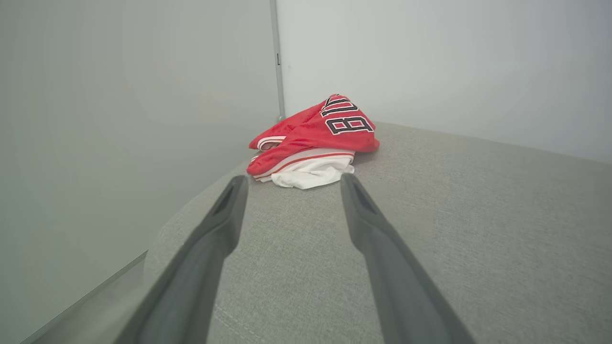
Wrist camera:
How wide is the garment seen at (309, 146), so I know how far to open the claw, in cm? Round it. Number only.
20

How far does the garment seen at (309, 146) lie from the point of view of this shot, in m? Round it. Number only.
0.35

